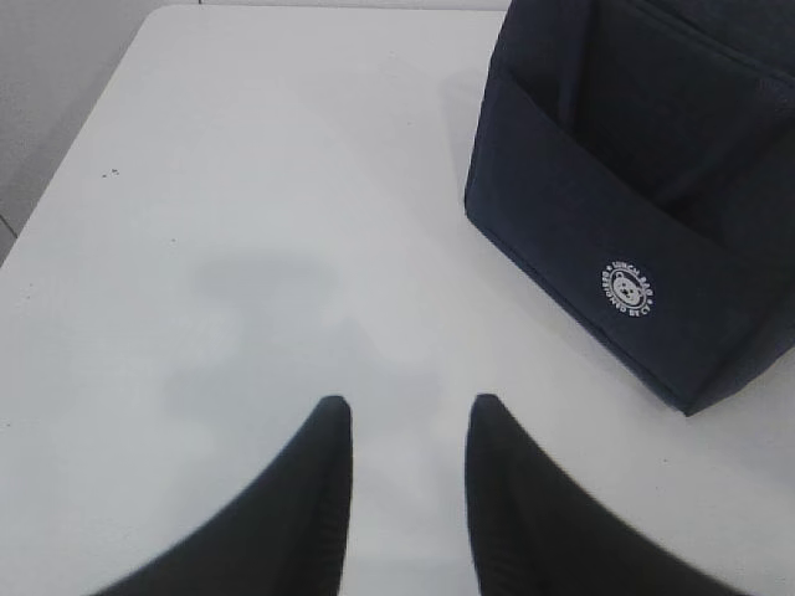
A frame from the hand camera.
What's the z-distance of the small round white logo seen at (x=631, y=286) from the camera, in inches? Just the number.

9.6

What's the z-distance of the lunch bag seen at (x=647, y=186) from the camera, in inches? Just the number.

8.8

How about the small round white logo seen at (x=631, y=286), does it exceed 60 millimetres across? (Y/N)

N

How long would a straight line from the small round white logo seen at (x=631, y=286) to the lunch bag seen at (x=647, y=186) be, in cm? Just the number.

4.1

